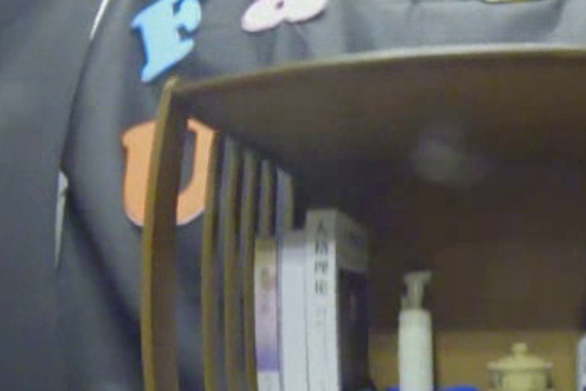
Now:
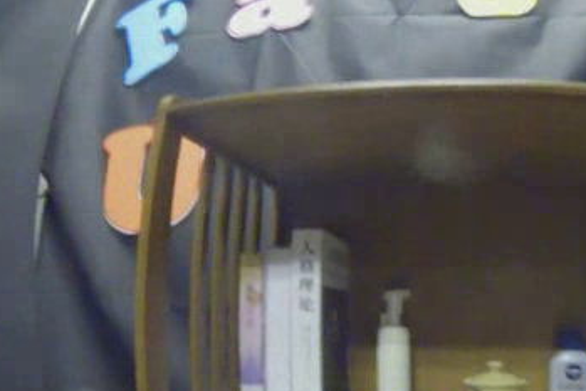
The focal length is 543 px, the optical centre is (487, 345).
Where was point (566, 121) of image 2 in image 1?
[583, 89]
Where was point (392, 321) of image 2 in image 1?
[412, 304]
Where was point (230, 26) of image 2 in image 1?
[245, 19]
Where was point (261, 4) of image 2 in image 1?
out of view
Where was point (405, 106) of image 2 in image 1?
[414, 78]
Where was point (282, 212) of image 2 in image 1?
[299, 197]
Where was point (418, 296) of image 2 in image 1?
[440, 278]
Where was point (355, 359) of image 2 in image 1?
[375, 345]
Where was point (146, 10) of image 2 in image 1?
[160, 8]
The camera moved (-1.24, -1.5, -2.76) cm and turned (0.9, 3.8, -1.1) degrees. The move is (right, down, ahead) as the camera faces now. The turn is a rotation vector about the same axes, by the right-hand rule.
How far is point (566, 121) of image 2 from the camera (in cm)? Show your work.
Match in image 1: (583, 89)
Lens distortion: too large to triangulate
Depth by eye ≈ 48.7 cm
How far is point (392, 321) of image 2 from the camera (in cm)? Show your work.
Match in image 1: (412, 304)
Lens distortion: too large to triangulate
Depth by eye ≈ 74.0 cm
